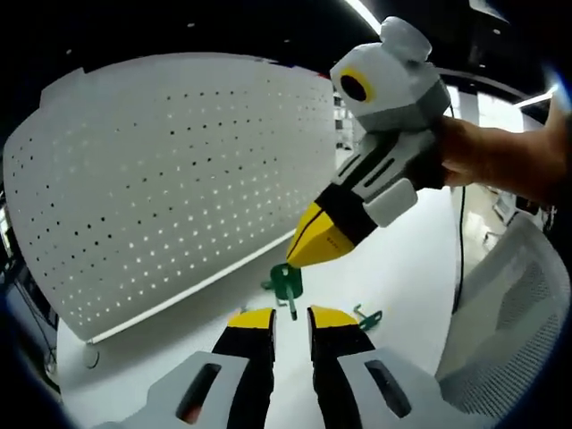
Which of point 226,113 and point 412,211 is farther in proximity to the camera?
point 412,211

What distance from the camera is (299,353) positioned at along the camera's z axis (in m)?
0.188

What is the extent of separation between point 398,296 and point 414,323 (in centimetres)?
5.7

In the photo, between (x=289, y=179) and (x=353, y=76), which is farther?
(x=289, y=179)

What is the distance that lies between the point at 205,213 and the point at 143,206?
9.9 centimetres

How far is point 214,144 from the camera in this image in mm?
252

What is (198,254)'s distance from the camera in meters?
0.283

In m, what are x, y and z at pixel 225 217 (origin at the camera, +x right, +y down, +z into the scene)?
(-0.105, -0.003, 0.304)

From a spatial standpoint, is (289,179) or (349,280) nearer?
(349,280)

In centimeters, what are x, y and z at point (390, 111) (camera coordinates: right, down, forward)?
(6.5, -7.0, 9.5)

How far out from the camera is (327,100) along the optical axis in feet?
1.321

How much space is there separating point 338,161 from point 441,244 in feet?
3.280

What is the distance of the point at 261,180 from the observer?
0.338 metres

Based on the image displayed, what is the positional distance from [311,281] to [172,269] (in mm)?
229

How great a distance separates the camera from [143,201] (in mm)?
199

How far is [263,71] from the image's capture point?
0.262 metres

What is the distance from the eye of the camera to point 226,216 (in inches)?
12.00
